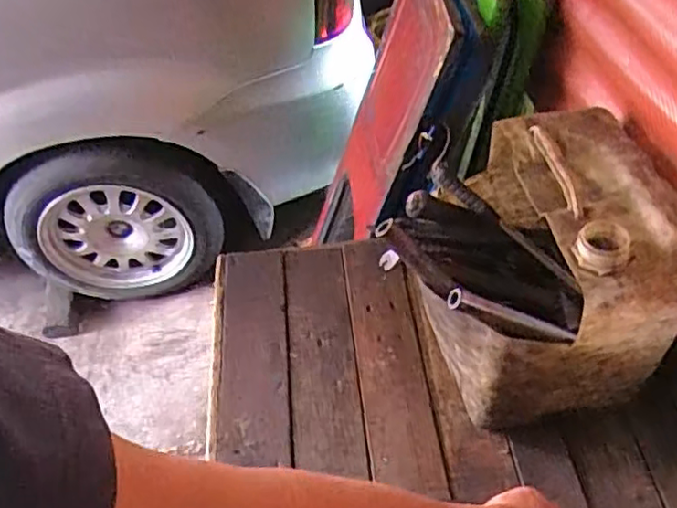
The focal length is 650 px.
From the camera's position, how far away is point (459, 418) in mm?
873

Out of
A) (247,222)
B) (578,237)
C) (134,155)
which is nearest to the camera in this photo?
(578,237)

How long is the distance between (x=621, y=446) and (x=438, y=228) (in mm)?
358

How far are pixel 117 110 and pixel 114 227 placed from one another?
1.542ft

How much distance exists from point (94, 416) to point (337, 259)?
0.756m

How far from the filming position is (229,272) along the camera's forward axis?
1.055m

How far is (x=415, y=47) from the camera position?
3.623 ft

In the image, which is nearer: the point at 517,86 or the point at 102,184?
the point at 517,86

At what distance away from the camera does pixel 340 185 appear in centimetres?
147.0

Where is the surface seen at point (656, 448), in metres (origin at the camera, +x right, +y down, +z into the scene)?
(0.394, 0.240, 0.798)

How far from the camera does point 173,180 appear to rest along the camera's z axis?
166.1 centimetres

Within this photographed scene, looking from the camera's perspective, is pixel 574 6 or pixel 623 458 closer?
pixel 623 458

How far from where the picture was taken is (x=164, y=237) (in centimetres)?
177.2

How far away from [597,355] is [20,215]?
1.445 metres

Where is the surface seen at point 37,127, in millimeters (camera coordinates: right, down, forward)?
(-668, -281, 1439)

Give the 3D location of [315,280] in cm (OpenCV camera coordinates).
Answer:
(-3.6, 4.1, 101.5)

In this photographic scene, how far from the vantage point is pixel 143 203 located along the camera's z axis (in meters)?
1.668

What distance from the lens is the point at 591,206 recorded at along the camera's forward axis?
0.722 m

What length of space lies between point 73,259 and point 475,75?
1247 mm

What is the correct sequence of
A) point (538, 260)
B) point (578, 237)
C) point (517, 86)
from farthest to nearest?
1. point (517, 86)
2. point (538, 260)
3. point (578, 237)

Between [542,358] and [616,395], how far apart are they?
15.7 centimetres

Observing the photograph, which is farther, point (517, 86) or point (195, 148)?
point (195, 148)

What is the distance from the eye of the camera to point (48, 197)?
159.6 cm
